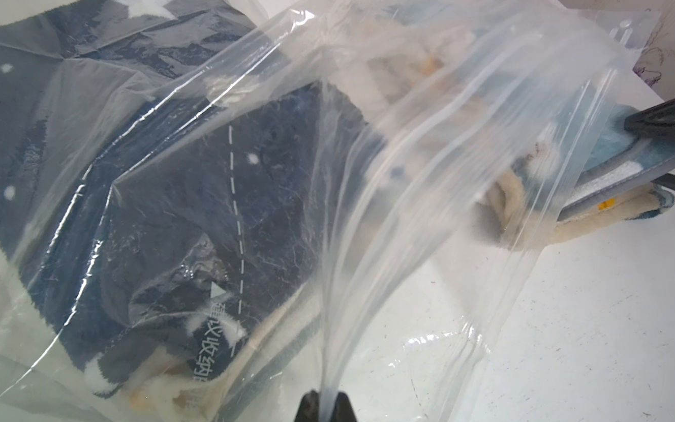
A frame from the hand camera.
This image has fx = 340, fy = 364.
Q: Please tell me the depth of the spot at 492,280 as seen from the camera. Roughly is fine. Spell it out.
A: Thirty-three centimetres.
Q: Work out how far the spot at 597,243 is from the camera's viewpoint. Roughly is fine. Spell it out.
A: Thirty-seven centimetres.
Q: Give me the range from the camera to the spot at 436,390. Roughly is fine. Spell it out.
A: Twenty-seven centimetres.
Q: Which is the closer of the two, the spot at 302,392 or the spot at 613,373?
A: The spot at 302,392.
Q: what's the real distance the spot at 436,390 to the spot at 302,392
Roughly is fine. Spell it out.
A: Eleven centimetres.
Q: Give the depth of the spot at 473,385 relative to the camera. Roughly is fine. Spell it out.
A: Twenty-eight centimetres.
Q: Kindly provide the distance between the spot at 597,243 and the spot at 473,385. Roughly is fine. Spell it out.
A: Twenty-two centimetres.
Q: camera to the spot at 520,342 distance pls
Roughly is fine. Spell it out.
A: Thirty centimetres.
